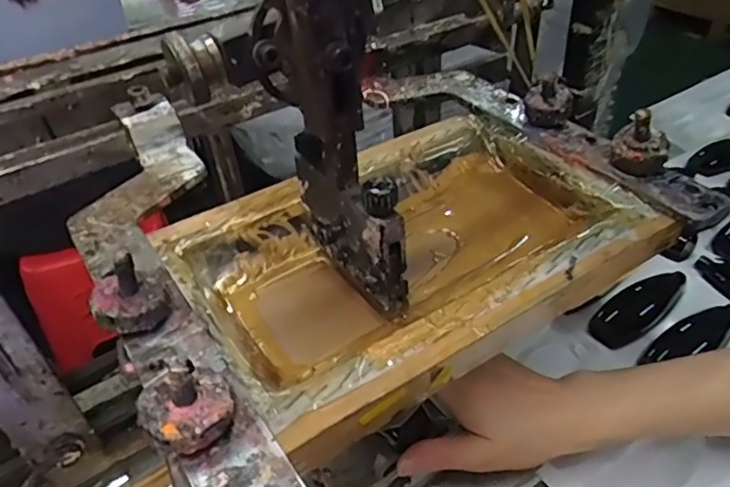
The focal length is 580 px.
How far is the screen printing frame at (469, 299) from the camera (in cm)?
31.8
